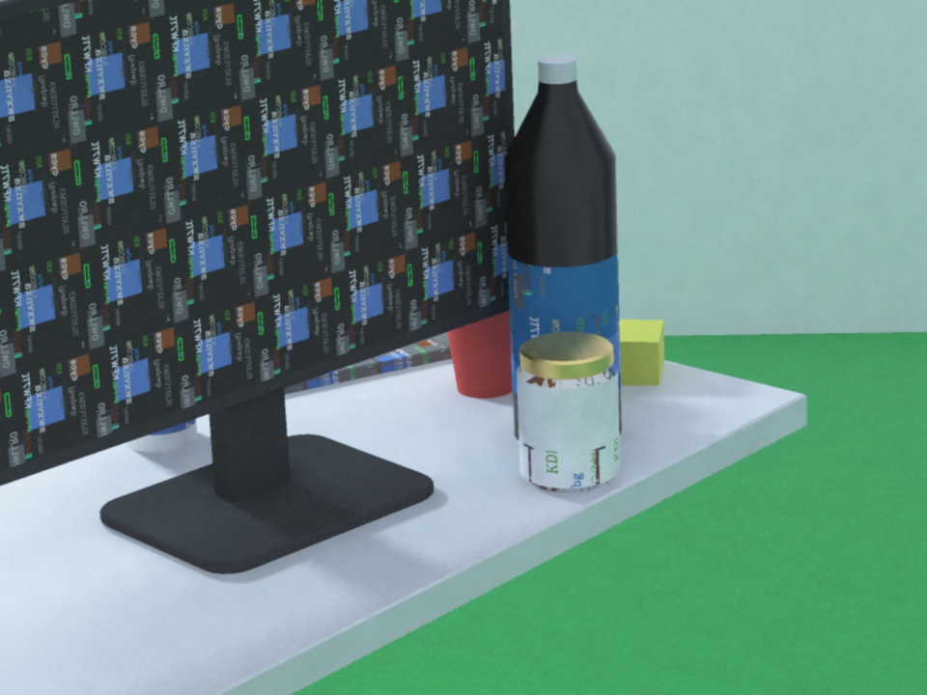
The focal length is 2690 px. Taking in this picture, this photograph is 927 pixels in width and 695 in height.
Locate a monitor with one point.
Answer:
(239, 240)

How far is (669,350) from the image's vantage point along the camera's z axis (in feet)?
16.578

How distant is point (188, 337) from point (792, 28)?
10.178 feet

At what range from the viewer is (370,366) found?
233.7cm

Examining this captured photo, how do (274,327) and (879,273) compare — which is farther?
(879,273)

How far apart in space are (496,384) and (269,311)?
308 millimetres

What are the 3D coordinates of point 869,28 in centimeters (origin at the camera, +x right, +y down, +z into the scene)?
(74.1, -58.2, 490.8)

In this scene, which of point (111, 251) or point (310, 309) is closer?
point (111, 251)

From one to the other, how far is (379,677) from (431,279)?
5.784ft

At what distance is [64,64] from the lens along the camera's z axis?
6.061 ft

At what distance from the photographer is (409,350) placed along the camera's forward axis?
2.366 meters

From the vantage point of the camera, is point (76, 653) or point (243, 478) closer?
point (76, 653)

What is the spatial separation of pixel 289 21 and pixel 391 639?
45.8cm

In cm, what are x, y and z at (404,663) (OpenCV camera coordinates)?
(-8.5, 45.3, 385.4)

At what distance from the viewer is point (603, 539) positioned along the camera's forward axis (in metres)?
4.242

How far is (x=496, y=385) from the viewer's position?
2.274 metres

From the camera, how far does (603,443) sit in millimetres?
2066

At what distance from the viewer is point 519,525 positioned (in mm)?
2020

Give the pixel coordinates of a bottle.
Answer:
(561, 220)
